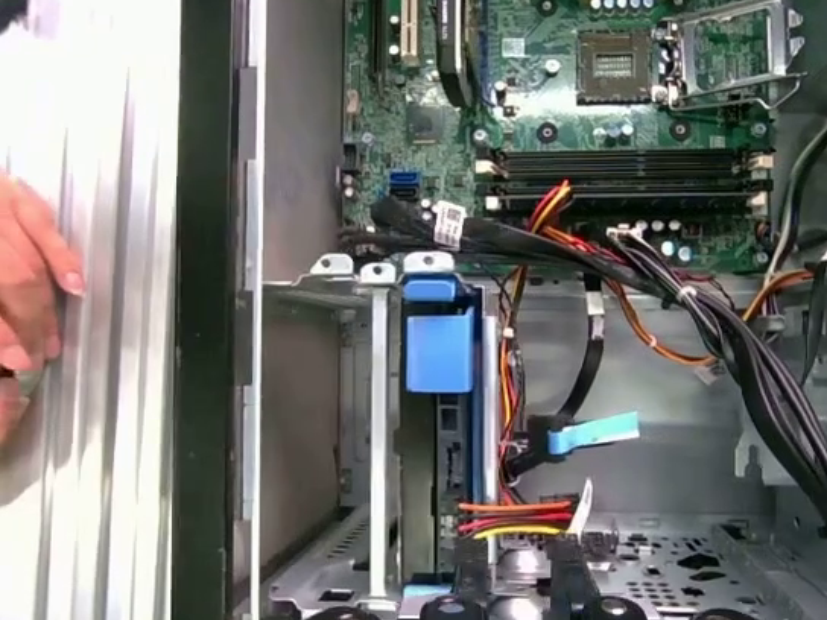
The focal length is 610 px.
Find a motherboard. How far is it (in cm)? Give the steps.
Pixel: (505, 78)
Edge pixels: (344, 106), (771, 116)
Size in the image = sqrt((771 - 344)^2 + (116 - 106)^2) = 427 px
Physical size: about 24.3 cm
Depth = focal length * physical size / size in the image = 610 * 24.3 / 427 = 34.7 cm
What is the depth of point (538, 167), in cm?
33.7
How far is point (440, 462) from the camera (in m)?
0.21
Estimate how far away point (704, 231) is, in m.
0.34
